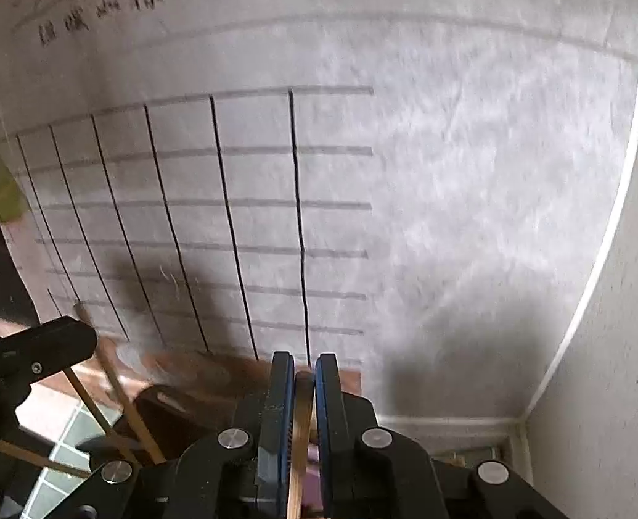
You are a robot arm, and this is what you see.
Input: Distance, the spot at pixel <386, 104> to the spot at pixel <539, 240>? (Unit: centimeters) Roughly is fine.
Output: 11 centimetres.
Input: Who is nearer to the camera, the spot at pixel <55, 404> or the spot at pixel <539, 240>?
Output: The spot at pixel <539, 240>.
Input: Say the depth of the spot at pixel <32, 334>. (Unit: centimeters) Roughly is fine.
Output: 14 centimetres.
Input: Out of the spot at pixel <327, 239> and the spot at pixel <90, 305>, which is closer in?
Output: The spot at pixel <327, 239>.
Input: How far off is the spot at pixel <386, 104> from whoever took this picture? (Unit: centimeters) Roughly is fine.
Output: 16 centimetres.
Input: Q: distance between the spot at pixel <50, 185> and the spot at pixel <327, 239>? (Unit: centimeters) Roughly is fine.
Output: 20 centimetres.
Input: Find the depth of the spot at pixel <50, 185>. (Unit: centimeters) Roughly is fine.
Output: 22 centimetres.
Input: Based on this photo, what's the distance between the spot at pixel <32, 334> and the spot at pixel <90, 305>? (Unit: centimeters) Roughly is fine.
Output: 16 centimetres.
